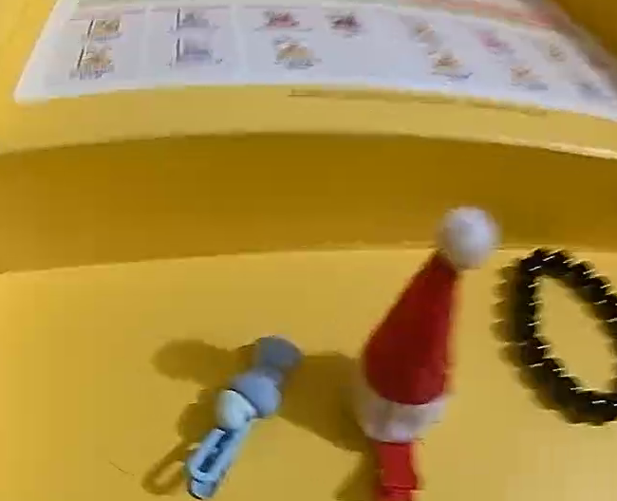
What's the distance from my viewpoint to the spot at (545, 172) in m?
0.203 m
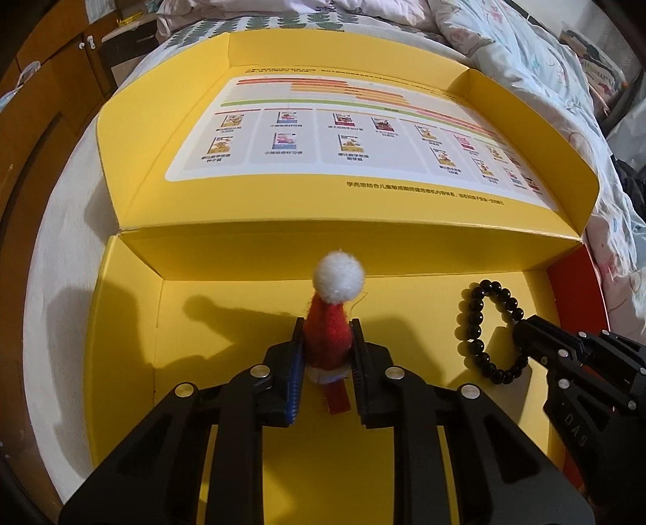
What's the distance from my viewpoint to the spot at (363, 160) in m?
0.121 m
